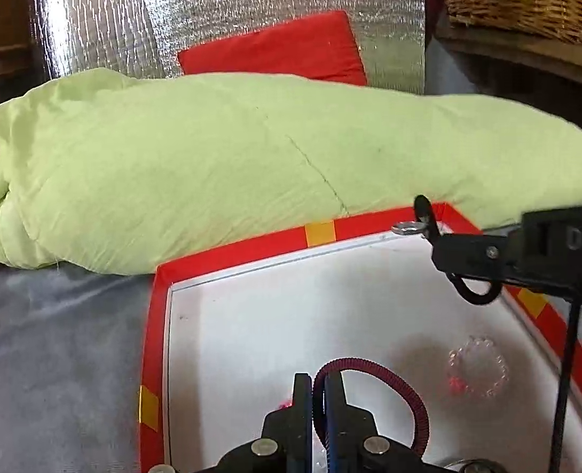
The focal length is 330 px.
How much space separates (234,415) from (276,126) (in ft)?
0.690

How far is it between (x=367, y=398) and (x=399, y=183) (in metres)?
0.182

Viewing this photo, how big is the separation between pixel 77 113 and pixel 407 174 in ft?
1.051

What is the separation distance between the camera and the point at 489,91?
0.813 metres

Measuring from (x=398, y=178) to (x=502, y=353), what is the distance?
0.165 m

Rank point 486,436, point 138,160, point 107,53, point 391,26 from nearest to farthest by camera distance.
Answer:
point 486,436 < point 138,160 < point 107,53 < point 391,26

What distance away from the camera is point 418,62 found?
2.439ft

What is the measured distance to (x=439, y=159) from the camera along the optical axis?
268 mm

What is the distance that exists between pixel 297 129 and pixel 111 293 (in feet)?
0.766

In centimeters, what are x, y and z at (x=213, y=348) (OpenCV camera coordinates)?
(-5.4, 7.5, 21.2)

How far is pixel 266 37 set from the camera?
2.177ft

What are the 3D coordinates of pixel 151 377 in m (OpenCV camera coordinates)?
(-0.090, 0.084, 0.179)

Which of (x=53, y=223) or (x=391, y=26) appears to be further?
(x=391, y=26)

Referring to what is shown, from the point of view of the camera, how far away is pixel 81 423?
17.4cm

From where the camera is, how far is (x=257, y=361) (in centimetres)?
19.9

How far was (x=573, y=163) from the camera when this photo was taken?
0.902 feet

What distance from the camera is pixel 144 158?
237 millimetres

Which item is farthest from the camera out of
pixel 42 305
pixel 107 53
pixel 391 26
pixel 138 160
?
pixel 391 26

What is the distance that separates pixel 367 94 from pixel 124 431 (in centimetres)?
34.1

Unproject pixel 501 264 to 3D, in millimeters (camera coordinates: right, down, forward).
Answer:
(82, 8, 110)

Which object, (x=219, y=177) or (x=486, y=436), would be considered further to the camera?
(x=219, y=177)

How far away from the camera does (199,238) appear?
0.865ft

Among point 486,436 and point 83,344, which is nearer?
point 486,436
